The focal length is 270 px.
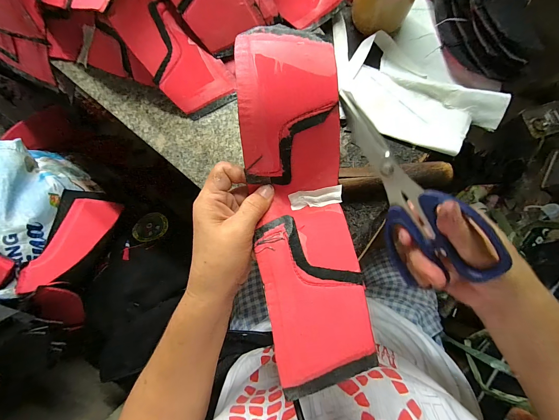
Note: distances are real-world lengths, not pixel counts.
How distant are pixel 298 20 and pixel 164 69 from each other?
18.6 cm

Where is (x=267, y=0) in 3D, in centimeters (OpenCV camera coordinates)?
(-1.5, -26.1, 33.3)

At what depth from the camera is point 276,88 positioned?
0.206 metres

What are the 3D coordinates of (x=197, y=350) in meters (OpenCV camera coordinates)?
(-0.075, 0.129, 0.246)

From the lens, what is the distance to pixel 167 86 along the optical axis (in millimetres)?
317

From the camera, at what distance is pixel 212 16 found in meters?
0.309

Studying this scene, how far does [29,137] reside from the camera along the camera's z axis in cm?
56.1

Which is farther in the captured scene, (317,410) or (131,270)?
(131,270)

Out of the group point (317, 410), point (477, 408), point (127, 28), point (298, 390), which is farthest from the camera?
point (477, 408)

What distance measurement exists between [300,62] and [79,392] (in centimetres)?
68.5

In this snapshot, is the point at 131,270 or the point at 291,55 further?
the point at 131,270

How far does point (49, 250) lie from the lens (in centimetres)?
40.7

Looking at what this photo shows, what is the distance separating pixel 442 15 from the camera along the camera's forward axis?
0.370m

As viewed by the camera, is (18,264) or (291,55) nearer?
(291,55)

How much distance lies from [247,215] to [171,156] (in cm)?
15.7

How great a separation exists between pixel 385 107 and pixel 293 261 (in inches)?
9.91

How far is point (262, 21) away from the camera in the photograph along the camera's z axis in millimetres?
329

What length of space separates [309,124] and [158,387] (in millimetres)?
274

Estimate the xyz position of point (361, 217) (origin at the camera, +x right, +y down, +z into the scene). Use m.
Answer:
(0.101, 0.010, 0.331)

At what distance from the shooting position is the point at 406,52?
1.227ft

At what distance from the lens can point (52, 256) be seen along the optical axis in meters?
0.406

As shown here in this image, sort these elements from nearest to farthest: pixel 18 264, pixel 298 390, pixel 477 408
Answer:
pixel 298 390
pixel 477 408
pixel 18 264

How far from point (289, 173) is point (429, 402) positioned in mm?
233
